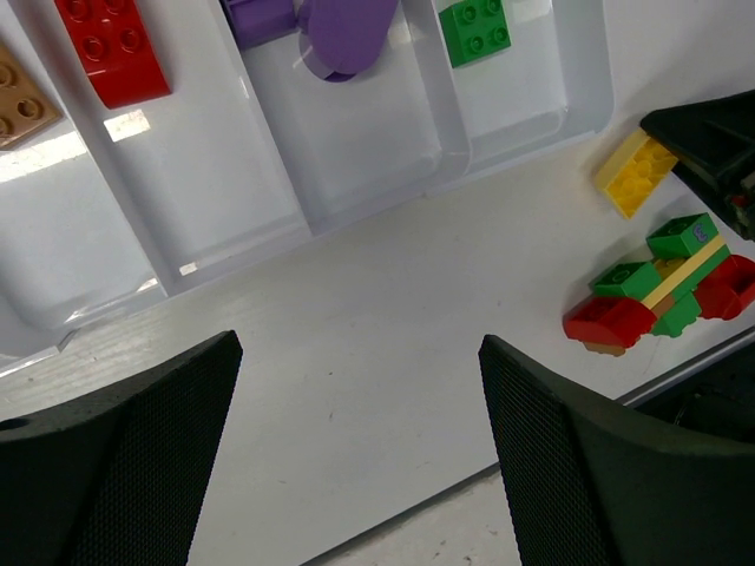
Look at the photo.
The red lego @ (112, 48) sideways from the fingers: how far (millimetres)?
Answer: left by 116
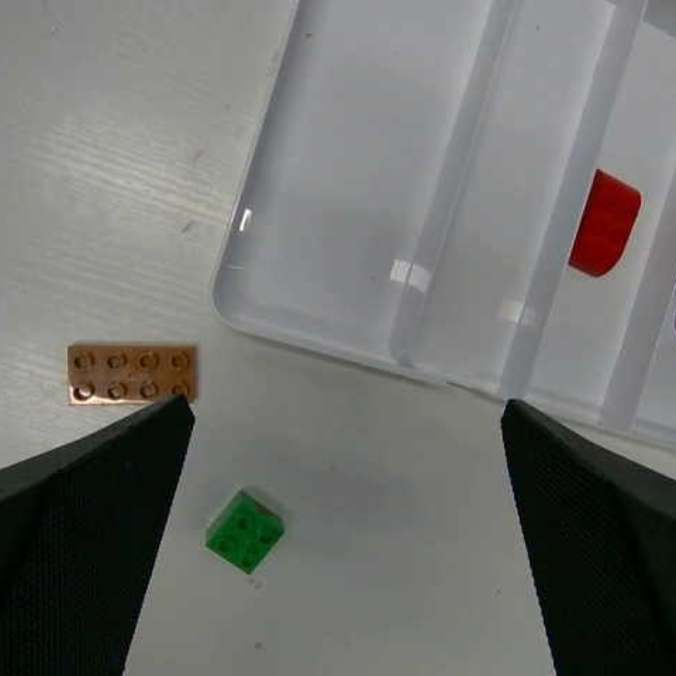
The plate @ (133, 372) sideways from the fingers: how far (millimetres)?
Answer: left by 120
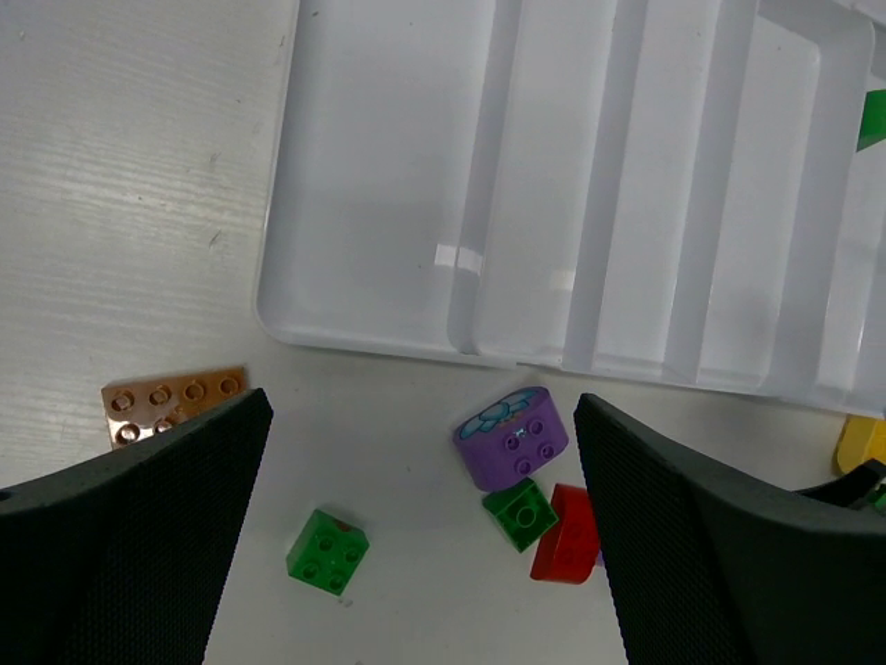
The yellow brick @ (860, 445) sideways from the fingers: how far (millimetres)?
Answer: right by 337
